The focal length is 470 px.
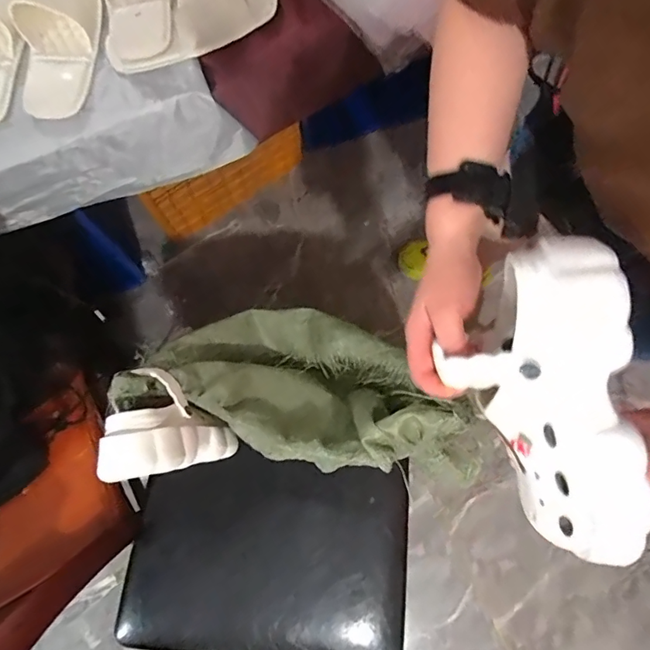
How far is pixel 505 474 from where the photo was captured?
1.263 m

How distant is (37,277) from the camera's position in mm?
1309

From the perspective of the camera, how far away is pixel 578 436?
346mm

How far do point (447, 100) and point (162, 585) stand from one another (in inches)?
33.47

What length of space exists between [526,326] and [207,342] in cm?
54.4

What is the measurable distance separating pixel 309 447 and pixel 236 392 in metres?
0.134

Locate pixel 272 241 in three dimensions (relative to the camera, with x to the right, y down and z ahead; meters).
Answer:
(-0.161, -0.260, 1.445)

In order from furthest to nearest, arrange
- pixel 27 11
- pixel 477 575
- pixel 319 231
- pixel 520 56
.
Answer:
pixel 319 231 → pixel 477 575 → pixel 27 11 → pixel 520 56

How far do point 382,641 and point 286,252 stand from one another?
39.48 inches

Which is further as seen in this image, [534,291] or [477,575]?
[477,575]

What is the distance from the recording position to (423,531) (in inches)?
49.09

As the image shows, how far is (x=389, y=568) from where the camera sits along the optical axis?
79.9 cm

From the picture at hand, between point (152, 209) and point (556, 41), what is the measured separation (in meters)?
1.170

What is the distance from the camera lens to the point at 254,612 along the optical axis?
78.8 cm

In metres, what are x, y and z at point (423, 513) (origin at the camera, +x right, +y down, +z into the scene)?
(0.264, 0.505, 1.249)

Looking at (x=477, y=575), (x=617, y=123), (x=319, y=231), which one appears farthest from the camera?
(x=319, y=231)

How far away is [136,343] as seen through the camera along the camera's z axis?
1.468 meters

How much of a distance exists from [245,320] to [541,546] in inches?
41.44

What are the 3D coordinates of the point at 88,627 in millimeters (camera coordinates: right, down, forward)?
(-611, 783, 1228)

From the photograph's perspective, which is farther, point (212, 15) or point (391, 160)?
point (391, 160)

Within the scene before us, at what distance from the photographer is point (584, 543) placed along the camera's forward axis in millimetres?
374

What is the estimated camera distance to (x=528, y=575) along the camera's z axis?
1246mm

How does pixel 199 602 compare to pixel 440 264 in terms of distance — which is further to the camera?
pixel 199 602
